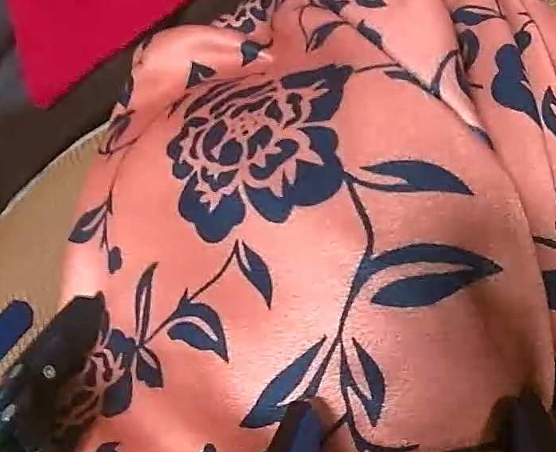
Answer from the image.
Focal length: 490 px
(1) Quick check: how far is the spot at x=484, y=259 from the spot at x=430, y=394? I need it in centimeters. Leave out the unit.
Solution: 3.3
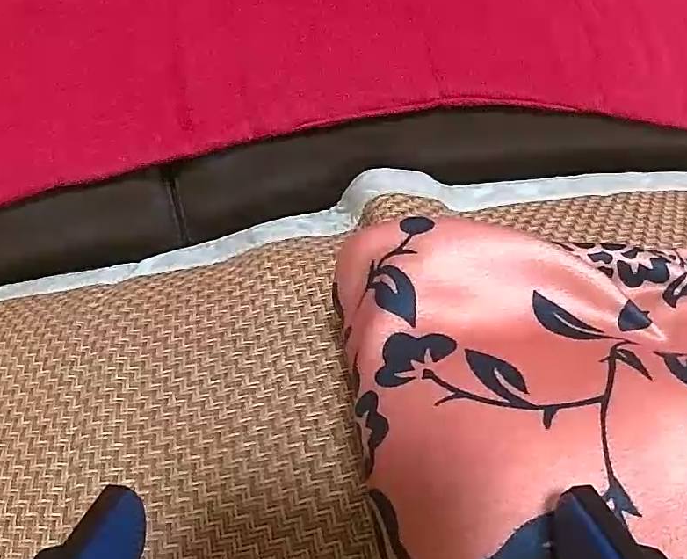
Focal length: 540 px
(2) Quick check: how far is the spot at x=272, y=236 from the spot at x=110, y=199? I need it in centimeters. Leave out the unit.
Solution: 14.0
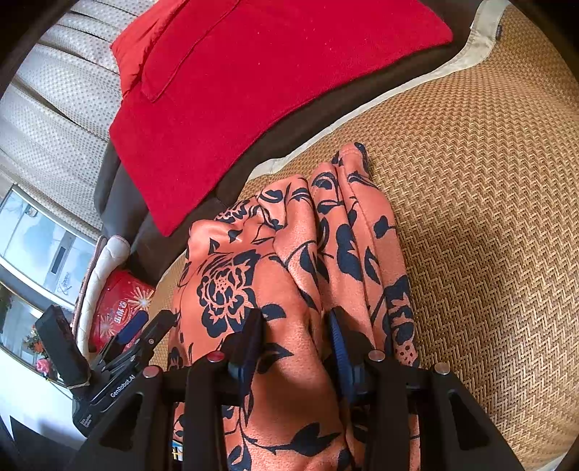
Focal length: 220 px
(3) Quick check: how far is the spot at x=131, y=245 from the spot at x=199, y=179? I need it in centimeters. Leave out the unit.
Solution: 48.4
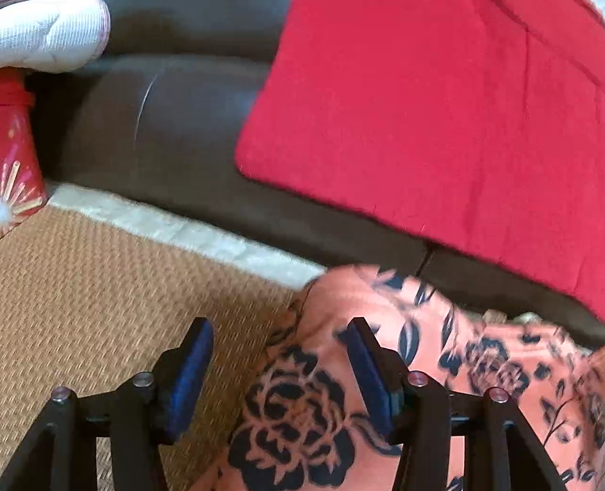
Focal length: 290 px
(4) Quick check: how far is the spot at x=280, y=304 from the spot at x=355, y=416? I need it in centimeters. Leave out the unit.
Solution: 11.6
